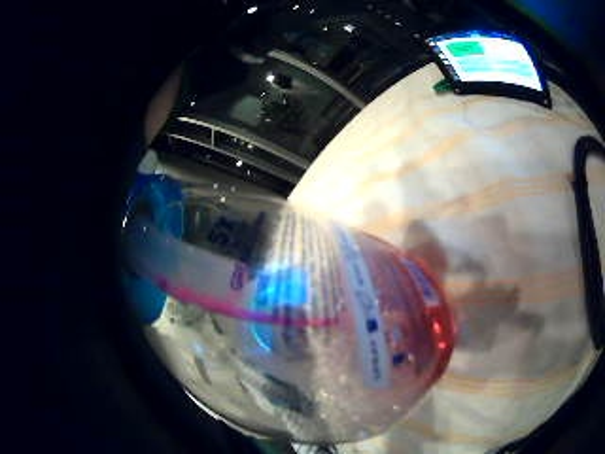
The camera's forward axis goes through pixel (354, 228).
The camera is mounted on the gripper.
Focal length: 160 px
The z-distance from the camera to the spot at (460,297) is 0.084 m.
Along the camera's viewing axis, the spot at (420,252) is 0.121 m out.
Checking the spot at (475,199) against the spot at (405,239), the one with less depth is the spot at (475,199).
